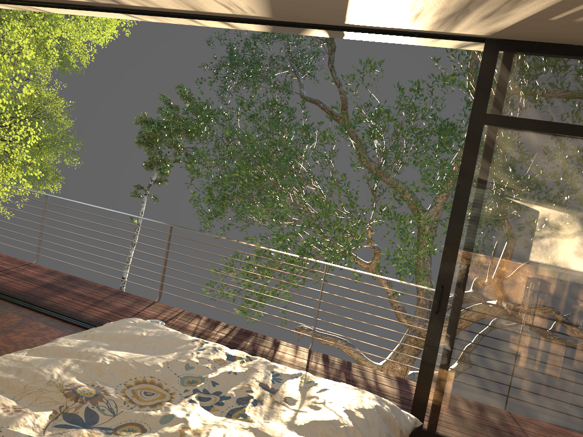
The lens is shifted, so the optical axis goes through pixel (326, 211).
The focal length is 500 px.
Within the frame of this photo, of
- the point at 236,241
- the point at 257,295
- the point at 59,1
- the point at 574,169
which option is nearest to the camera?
the point at 574,169

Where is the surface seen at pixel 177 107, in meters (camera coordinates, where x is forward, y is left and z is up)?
(23.37, 6.93, 4.82)

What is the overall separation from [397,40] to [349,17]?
0.91 m

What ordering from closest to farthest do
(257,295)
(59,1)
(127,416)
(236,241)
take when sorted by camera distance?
(127,416), (59,1), (236,241), (257,295)

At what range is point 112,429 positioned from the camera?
1670mm

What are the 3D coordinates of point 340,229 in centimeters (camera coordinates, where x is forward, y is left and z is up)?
(702, -20, -25)

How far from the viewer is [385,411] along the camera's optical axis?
2123mm

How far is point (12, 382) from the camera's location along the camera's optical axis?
176 centimetres

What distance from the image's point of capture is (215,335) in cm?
431

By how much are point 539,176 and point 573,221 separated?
303mm

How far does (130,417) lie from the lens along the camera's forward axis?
1.74m

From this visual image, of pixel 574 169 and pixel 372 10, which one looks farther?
pixel 574 169

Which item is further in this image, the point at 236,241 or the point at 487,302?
the point at 236,241

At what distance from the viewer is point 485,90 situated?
294 centimetres

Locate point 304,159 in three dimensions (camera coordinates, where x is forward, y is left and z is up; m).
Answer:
(8.29, 0.36, 0.85)

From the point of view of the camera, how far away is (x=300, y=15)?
3.03 m

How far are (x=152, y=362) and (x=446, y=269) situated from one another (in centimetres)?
172

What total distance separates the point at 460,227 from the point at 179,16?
8.38 ft

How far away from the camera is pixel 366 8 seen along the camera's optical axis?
2.54 metres

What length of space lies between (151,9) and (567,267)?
10.7 ft

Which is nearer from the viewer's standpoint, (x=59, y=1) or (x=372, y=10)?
(x=372, y=10)

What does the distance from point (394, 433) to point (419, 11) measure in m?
1.93

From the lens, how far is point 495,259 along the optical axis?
2.93 m
